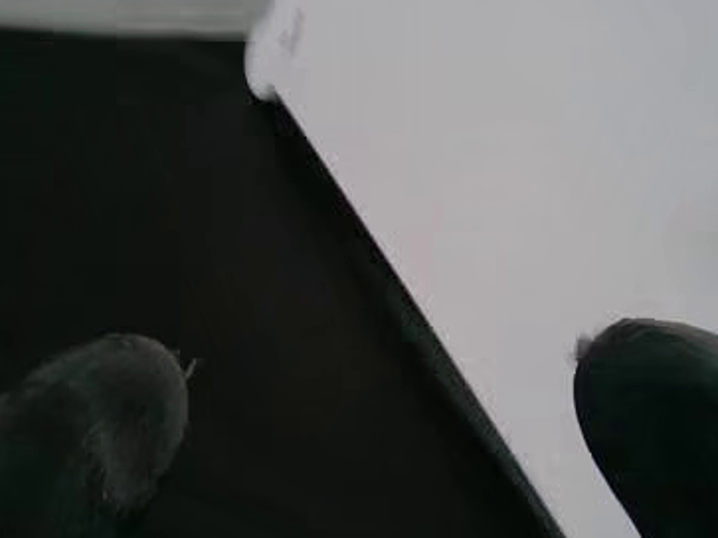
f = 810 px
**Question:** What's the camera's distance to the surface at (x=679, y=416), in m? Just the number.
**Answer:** 0.080

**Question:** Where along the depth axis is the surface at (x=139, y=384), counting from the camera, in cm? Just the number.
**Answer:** 8.7

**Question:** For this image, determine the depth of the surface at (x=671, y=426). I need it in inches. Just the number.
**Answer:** 3.2

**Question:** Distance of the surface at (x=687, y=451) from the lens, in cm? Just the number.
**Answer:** 7.7

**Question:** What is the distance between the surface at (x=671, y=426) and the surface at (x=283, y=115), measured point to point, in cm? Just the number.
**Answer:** 59.4

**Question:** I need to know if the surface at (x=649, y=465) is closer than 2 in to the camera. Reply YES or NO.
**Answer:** NO

